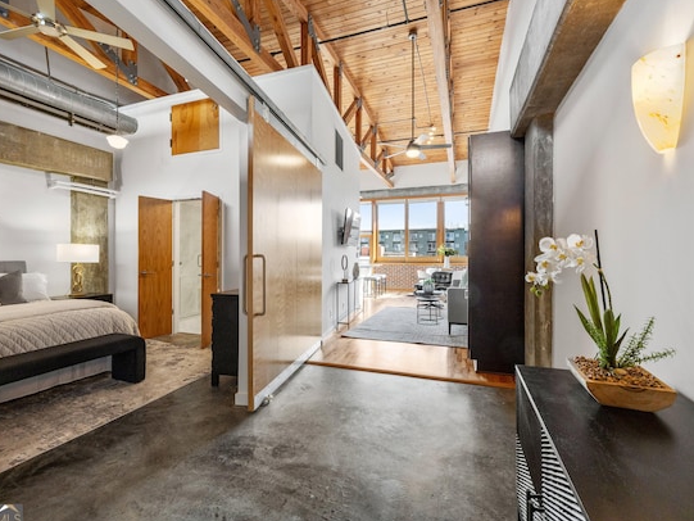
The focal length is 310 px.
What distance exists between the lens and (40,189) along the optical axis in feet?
14.8

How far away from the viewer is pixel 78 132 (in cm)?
484

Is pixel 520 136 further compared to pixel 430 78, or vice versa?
pixel 430 78

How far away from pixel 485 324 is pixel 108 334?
12.3 ft

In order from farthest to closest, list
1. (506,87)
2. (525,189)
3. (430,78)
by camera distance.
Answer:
(430,78)
(506,87)
(525,189)

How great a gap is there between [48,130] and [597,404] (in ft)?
21.8

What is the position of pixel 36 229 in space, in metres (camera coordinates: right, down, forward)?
(-4.43, -0.45, 4.46)

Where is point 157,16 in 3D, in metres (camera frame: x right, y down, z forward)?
(-1.01, -1.31, 1.65)

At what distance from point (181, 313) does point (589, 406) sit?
6.29 metres

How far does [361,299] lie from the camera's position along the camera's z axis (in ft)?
24.3

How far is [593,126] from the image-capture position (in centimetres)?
177

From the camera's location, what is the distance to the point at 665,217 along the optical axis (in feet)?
3.82

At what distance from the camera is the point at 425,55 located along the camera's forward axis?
15.4 ft

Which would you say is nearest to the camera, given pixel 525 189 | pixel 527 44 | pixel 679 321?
pixel 679 321

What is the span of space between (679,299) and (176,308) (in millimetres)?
5755

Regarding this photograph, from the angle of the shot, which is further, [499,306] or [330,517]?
[499,306]

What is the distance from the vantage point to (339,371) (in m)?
3.30

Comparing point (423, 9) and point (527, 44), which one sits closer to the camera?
point (527, 44)

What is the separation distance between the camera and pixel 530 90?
2.17 metres

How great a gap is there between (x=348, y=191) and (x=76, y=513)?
513 cm

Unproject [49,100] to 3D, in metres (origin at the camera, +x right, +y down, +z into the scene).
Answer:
(-3.58, -1.93, 3.74)

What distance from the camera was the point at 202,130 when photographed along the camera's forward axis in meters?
4.66

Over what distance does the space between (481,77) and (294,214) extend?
463 cm
